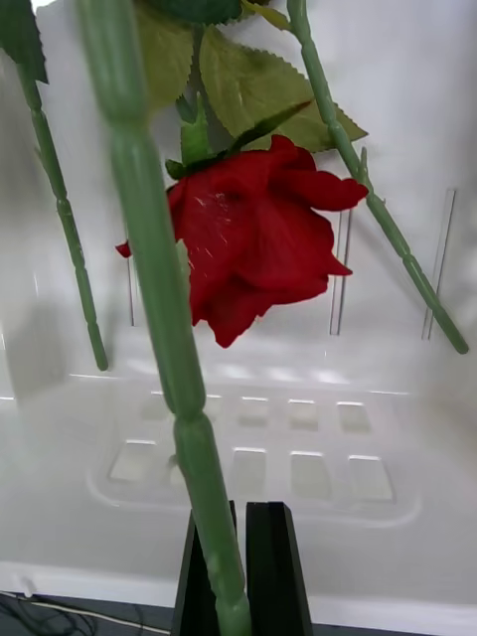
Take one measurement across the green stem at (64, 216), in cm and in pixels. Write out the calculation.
Actual size ~ 15.5 cm
Edge pixels: (24, 67), (106, 369)
Size in pixels = sqrt((106 - 24)**2 + (369 - 67)**2) = 313 px
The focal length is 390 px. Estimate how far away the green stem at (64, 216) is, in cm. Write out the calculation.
Distance from the camera = focal length * actual size / size in pixels = 390 * 15.5 / 313 = 19.3 cm
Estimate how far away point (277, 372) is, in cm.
21.6
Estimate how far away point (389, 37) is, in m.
0.163
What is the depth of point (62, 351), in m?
0.229
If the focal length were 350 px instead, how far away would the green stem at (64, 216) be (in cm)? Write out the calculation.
Distance from the camera = focal length * actual size / size in pixels = 350 * 15.5 / 313 = 17.3 cm
